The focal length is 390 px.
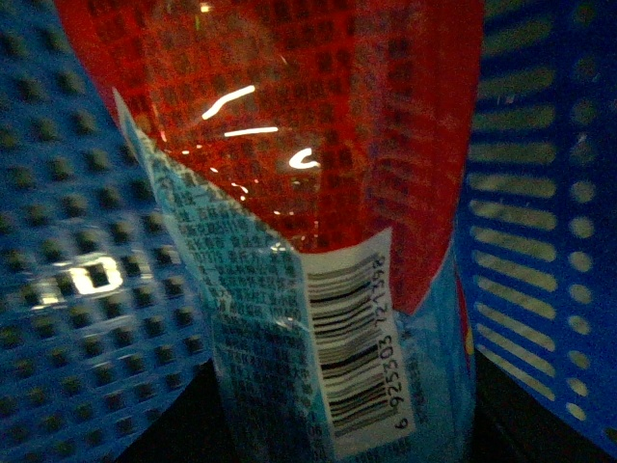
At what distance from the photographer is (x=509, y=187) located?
14.9cm

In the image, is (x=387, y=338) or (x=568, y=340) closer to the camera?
(x=387, y=338)

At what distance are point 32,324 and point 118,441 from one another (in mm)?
65

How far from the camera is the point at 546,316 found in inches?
6.03

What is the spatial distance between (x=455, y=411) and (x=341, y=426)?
2.0 cm

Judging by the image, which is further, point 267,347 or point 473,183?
point 473,183

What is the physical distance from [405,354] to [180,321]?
5.15 inches

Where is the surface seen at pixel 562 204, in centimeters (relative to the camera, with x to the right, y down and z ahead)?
(8.7, -1.1, 13.1)

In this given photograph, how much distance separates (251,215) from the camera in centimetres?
6.2

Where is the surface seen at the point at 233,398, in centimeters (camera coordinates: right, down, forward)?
(-1.3, 2.9, 6.7)

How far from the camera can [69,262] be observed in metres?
0.149

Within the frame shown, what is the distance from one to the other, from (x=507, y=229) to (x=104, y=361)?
17.8 cm

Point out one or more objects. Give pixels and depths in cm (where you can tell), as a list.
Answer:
- drink (317, 174)
- blue basket (77, 192): 14.2 cm

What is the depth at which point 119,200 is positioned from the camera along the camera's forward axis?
5.82 inches

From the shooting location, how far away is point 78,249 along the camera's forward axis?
148 millimetres

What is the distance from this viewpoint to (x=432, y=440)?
62 millimetres

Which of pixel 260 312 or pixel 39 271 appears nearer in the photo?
pixel 260 312

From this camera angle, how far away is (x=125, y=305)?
0.524 ft
